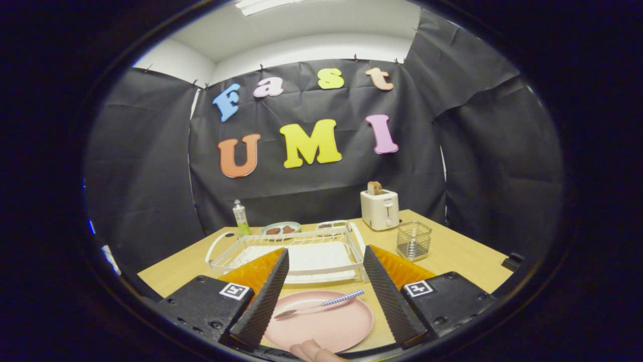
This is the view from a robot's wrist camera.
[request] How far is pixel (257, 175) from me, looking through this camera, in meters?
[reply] Pixel (257, 175) appears at a camera distance of 0.928 m.
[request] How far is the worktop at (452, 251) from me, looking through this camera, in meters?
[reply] The worktop at (452, 251) appears at a camera distance of 0.320 m.
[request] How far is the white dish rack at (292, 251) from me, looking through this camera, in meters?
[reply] The white dish rack at (292, 251) appears at a camera distance of 0.497 m.
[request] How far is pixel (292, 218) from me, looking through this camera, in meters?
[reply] Pixel (292, 218) appears at a camera distance of 0.941 m.
